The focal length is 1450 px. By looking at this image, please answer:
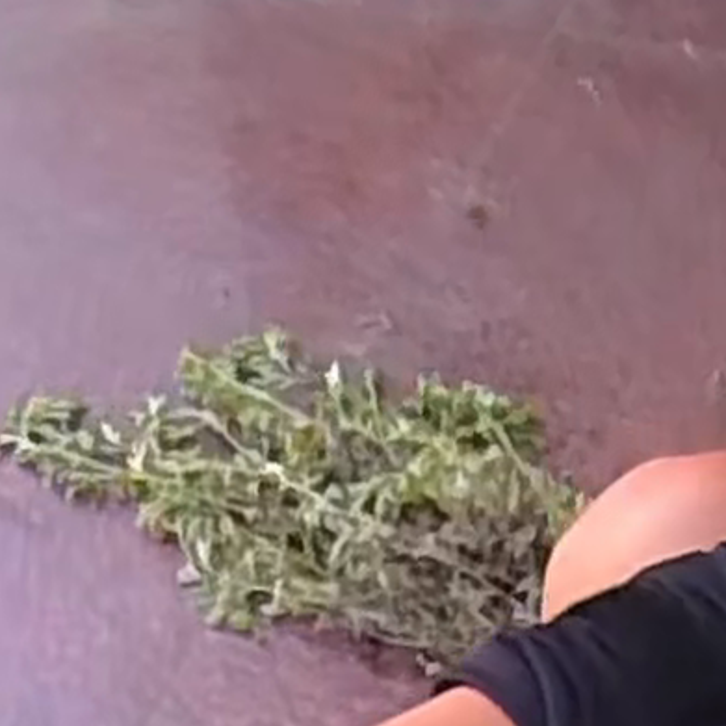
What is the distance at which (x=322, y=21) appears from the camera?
169.2 centimetres

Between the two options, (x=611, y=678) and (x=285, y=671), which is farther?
(x=285, y=671)

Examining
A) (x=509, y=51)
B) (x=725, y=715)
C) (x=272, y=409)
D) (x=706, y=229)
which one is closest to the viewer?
(x=725, y=715)

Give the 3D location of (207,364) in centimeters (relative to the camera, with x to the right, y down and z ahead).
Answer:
(-12.8, 0.1, 119.2)

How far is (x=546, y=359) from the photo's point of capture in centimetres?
121.6

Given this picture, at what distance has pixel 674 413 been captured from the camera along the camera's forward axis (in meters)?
1.179

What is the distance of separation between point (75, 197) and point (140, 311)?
0.197m

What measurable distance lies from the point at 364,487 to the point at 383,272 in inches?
11.66

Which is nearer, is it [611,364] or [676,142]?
[611,364]

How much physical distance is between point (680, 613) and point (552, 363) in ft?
2.849

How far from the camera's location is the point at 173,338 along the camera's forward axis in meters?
1.304

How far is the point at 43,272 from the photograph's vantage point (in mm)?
1358

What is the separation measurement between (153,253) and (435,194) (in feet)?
0.905

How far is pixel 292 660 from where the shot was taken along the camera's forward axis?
1029 millimetres

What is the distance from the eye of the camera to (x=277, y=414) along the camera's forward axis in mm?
1128

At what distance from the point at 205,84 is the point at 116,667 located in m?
0.742

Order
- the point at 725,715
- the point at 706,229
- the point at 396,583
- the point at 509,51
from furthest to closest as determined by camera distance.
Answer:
the point at 509,51 → the point at 706,229 → the point at 396,583 → the point at 725,715

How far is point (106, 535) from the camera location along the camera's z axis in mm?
1126

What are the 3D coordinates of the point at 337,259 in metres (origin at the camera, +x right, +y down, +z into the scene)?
(-0.025, -0.099, 1.373)

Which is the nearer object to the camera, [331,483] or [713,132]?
[331,483]

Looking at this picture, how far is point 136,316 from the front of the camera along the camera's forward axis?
51.81 inches

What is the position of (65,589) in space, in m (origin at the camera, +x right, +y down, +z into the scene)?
(-0.224, 0.170, 1.100)

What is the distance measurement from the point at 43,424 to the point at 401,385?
0.989 ft
